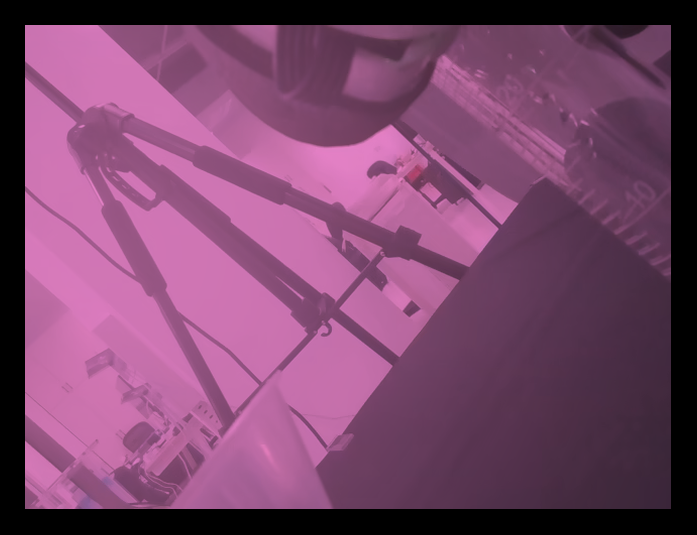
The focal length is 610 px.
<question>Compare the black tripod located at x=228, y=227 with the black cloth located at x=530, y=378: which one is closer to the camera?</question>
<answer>the black cloth</answer>
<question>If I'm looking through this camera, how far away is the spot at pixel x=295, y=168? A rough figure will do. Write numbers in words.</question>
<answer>eight thousand nine hundred twenty-nine millimetres</answer>
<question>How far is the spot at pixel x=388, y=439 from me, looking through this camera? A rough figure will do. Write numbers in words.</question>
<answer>four hundred ninety-three millimetres</answer>
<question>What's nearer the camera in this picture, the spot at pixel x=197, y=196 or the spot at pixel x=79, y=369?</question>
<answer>the spot at pixel x=197, y=196</answer>
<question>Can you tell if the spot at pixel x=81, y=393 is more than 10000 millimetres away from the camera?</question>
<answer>no</answer>
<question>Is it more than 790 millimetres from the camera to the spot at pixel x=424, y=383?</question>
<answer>no</answer>
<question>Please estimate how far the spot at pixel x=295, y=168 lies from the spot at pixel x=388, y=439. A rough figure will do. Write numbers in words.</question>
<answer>eight thousand six hundred twenty-four millimetres</answer>
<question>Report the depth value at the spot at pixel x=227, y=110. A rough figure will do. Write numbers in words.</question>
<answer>eight thousand nine hundred twenty millimetres</answer>
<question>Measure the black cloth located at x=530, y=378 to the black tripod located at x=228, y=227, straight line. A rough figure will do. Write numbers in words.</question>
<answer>six hundred thirty-one millimetres</answer>
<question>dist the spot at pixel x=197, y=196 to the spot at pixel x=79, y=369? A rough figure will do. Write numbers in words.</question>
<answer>six thousand four hundred nineteen millimetres</answer>
